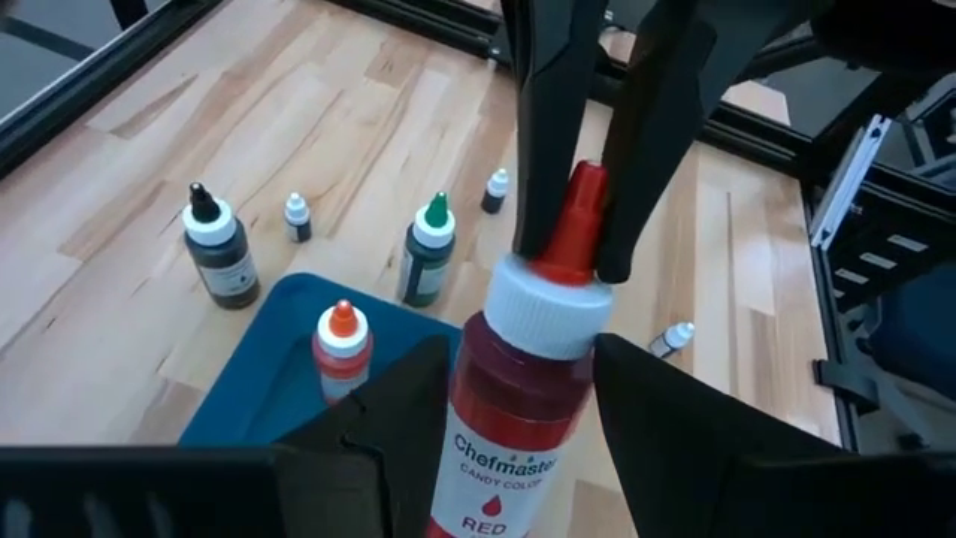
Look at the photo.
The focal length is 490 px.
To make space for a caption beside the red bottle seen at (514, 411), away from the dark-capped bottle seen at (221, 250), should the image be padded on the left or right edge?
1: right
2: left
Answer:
1
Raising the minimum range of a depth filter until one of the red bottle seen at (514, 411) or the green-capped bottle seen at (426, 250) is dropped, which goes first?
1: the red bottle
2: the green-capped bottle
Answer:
1
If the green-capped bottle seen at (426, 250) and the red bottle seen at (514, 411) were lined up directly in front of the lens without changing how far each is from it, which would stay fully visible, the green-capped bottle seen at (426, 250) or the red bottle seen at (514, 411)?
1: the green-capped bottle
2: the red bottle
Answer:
2
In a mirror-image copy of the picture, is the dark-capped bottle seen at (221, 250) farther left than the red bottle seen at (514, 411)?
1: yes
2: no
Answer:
2
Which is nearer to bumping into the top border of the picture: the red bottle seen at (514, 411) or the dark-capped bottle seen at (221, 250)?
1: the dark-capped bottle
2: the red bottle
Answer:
1
